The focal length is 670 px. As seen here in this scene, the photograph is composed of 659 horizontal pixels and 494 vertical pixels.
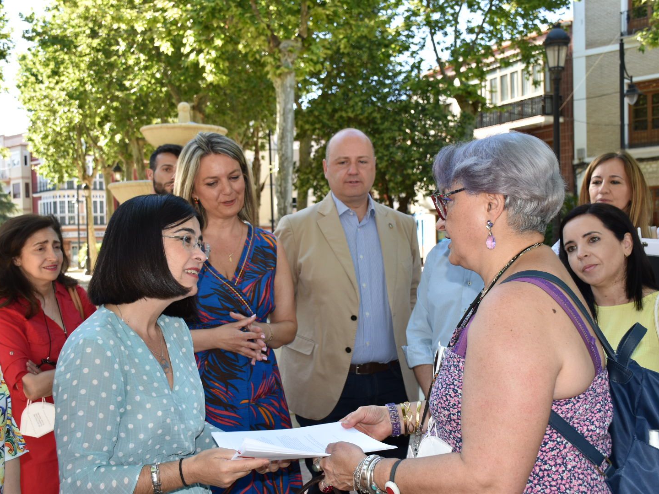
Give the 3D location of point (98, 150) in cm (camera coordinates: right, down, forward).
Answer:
(-1171, -488, 3363)

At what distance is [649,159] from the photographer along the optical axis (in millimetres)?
25558

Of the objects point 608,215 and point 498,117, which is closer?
point 608,215

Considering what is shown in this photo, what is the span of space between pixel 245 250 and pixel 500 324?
6.57 ft

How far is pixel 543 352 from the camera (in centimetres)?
176

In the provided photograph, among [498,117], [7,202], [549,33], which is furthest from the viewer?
[7,202]

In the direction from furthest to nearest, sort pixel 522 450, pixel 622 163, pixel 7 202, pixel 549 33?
pixel 7 202
pixel 549 33
pixel 622 163
pixel 522 450

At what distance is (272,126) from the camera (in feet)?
90.5

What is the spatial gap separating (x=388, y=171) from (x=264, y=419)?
18442 millimetres

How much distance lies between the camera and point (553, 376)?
1774mm

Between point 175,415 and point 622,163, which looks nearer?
point 175,415

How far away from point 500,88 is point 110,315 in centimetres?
3436

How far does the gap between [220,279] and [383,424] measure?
1.21 meters

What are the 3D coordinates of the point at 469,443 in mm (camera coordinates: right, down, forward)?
(373, 526, 1791)

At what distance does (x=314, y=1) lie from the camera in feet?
44.6

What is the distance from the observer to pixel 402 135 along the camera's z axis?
2142cm

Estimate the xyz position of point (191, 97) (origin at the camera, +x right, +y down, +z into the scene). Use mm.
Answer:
(-4845, -5262, 23461)

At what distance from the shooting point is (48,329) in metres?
4.04

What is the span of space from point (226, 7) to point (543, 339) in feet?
42.0

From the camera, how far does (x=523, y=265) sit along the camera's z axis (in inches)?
77.9

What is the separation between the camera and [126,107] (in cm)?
2544

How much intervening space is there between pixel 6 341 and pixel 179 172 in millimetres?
1421
